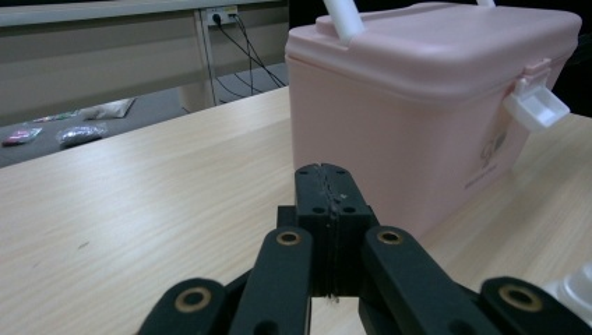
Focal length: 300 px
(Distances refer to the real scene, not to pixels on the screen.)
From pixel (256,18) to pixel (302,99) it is 59.6 in.
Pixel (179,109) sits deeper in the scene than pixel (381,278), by 77.9 in.
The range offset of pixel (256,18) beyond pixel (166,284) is 53.3 in.
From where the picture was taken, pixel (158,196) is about 12.2 in away.
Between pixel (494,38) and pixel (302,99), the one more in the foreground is pixel (494,38).
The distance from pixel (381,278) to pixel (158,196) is 11.5 in.
